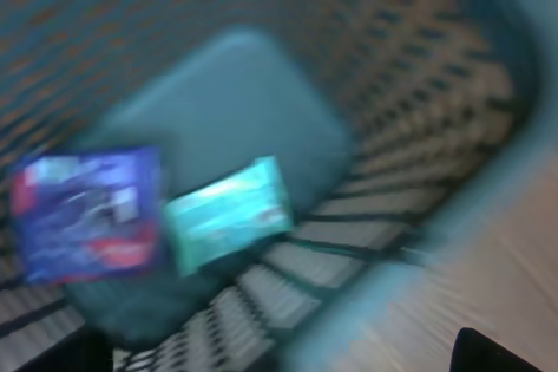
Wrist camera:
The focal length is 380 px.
- Were this image turned on its side clockwise, would the purple pack at column 86, row 195 be shown above or below the green packet at column 232, row 213?
A: below B: above
- B
- If air were blown at the purple pack at column 86, row 195 from the photo's middle outward, which way would the purple pack at column 86, row 195 be pushed, right or left?
A: right B: left
- B
